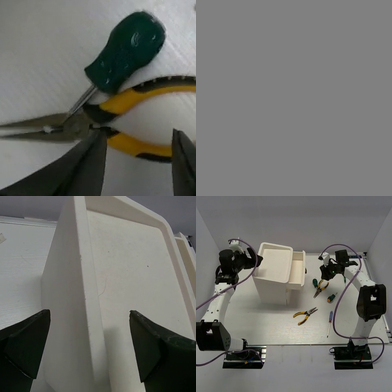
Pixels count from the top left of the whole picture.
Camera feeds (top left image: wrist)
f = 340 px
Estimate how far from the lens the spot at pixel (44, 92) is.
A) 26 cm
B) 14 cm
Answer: A
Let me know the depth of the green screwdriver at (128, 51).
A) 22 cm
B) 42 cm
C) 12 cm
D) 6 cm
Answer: A
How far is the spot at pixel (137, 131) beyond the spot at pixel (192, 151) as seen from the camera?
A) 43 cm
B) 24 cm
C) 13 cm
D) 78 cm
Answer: C
